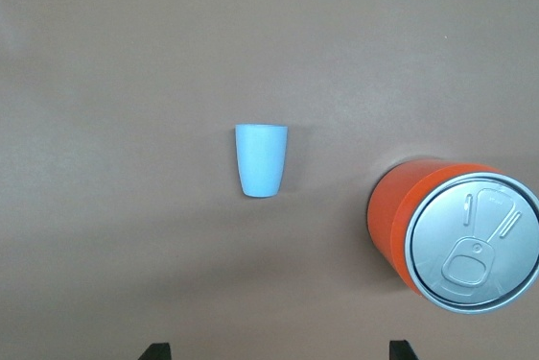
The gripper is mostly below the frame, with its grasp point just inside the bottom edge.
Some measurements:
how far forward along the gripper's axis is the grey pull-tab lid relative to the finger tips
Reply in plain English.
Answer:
Moving straight along its axis, the tool tip reaches the level of the grey pull-tab lid after 254 millimeters.
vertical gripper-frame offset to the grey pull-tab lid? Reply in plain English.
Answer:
In the gripper's frame, the grey pull-tab lid's up/down displacement from the approach line is 2 millimeters up.
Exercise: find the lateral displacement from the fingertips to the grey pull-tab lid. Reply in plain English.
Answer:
The side offset from the fingertips to the grey pull-tab lid works out to 207 millimeters to the right.
